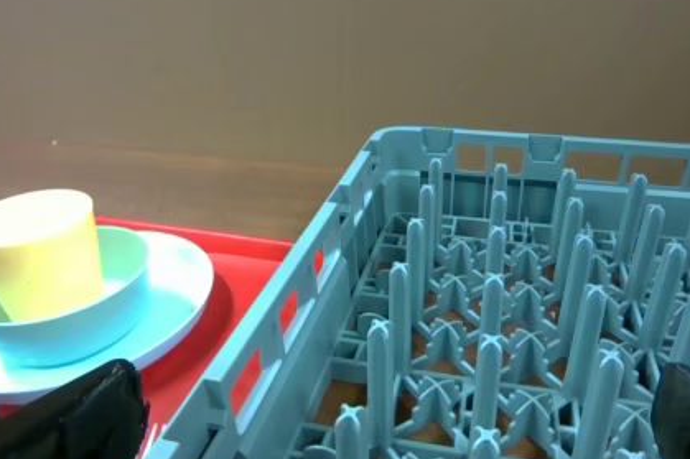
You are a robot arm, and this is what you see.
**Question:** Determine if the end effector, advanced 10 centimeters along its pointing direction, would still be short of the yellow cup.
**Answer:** yes

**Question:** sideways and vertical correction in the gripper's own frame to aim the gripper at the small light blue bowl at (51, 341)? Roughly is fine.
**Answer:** 21 centimeters left, then 14 centimeters down

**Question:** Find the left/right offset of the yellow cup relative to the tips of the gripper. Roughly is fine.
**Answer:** 22 centimeters left

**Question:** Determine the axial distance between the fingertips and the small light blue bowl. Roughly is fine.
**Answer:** 18 centimeters

